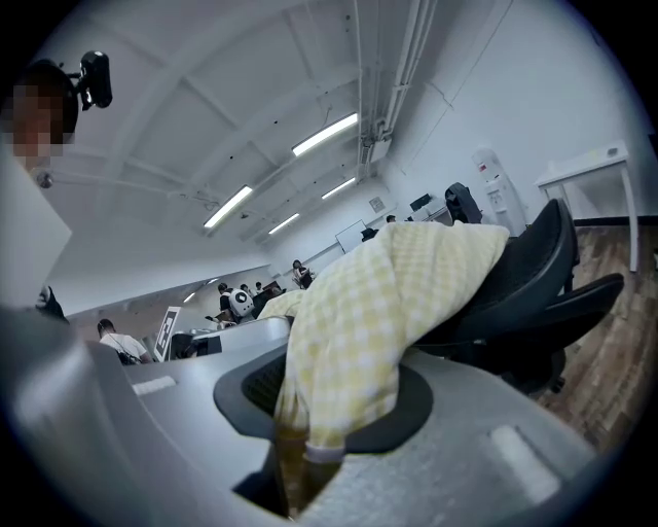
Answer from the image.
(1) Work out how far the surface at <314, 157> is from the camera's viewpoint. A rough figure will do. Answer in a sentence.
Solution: The surface at <314, 157> lies at roughly 3.2 meters from the camera.
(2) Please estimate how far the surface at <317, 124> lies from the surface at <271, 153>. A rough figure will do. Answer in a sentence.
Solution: The surface at <317, 124> and the surface at <271, 153> sit about 1.1 meters from each other.
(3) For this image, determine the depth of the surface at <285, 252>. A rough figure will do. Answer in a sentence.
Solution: In this image, the depth of the surface at <285, 252> is roughly 5.6 meters.
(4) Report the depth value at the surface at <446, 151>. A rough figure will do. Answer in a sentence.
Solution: From where the picture was taken, the surface at <446, 151> is about 2.0 meters away.
